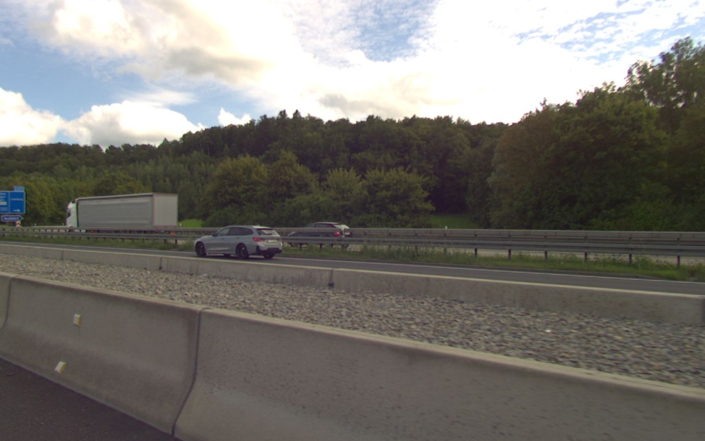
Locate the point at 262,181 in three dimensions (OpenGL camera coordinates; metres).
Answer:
(-9.74, 4.09, -56.11)

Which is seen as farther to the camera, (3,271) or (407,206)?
(407,206)

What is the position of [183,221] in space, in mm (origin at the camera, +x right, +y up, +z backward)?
(-14506, -50, -44358)

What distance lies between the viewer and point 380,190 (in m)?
47.1

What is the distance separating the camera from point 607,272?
17708 millimetres

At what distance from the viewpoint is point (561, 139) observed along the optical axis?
3428cm

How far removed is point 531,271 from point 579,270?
4.75 ft

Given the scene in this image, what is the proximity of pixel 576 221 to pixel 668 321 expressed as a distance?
3324 centimetres

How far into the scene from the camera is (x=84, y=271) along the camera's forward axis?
8.00 meters

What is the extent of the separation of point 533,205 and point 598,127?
6278 mm

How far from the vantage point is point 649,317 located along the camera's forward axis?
13.6 ft

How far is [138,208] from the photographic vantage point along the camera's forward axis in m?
45.4

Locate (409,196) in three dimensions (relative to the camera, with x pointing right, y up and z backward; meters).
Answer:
(4.73, 2.03, -45.74)

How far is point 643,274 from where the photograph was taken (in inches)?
672

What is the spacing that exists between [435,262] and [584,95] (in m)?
20.8

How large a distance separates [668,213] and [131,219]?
40.3 meters

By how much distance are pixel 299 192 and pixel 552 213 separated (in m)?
26.0

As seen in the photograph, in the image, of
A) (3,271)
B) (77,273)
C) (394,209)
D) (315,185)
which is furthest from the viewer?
(315,185)

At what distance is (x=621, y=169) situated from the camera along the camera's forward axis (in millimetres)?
33747

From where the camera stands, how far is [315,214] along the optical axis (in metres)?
48.4

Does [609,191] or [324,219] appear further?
[324,219]

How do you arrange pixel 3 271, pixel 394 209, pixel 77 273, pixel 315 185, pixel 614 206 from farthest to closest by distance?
1. pixel 315 185
2. pixel 394 209
3. pixel 614 206
4. pixel 3 271
5. pixel 77 273

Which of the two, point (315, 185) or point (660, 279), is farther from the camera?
point (315, 185)
